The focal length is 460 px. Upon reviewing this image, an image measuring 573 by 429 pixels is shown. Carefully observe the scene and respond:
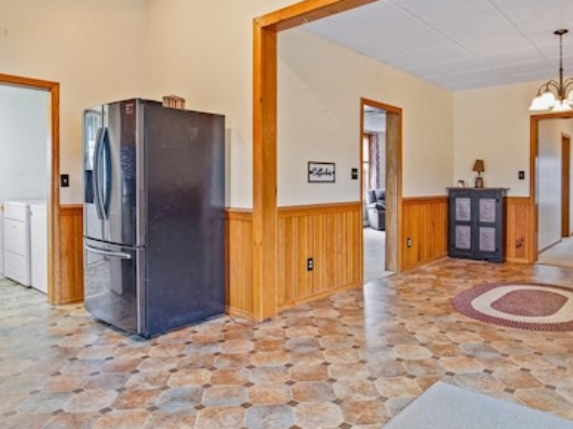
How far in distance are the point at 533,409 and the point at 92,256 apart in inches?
130

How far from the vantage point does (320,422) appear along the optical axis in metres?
2.28

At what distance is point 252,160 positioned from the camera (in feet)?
12.5

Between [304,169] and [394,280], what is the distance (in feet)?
6.20

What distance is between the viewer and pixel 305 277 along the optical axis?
442cm

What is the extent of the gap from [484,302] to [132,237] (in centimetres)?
321

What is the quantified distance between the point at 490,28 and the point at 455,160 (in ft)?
9.98

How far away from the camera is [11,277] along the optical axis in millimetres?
5451

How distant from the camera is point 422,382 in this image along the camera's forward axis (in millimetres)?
2669

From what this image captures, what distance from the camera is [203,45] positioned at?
419cm

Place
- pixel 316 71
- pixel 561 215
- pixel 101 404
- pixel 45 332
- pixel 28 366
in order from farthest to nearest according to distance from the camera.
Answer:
pixel 561 215 → pixel 316 71 → pixel 45 332 → pixel 28 366 → pixel 101 404

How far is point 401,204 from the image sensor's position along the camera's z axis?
19.0 feet

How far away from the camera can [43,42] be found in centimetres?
422

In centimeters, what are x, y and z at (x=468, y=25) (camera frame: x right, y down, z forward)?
(173, -180, 418)

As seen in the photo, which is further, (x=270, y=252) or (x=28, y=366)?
(x=270, y=252)

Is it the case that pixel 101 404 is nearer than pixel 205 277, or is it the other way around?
pixel 101 404

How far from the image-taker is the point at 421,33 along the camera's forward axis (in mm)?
4386

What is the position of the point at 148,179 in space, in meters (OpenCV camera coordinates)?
(-1.01, -0.26, 3.45)

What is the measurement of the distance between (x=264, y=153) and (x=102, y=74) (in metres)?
2.04

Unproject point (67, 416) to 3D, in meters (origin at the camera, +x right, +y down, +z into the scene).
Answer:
(-1.09, 1.00, 2.42)

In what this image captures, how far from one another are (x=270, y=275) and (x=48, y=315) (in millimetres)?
1975

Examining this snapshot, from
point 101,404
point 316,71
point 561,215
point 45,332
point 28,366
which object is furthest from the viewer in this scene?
point 561,215
